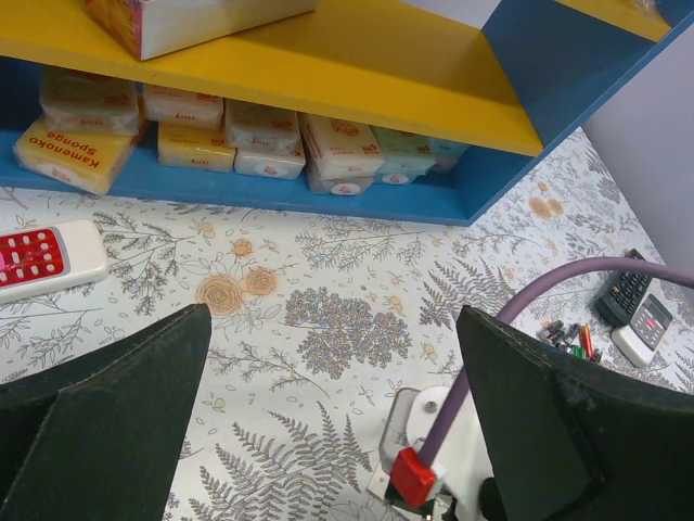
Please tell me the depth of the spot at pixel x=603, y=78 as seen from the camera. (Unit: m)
About 0.379 m.
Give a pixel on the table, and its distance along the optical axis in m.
x=347, y=326, 0.409 m
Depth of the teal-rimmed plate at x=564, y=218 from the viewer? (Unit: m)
This image doesn't seem to have a teal-rimmed plate in it.
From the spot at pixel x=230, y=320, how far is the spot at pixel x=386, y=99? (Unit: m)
Just about 0.234 m.
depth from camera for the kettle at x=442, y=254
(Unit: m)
I'd need a view that shows the kettle, and this one doesn't.
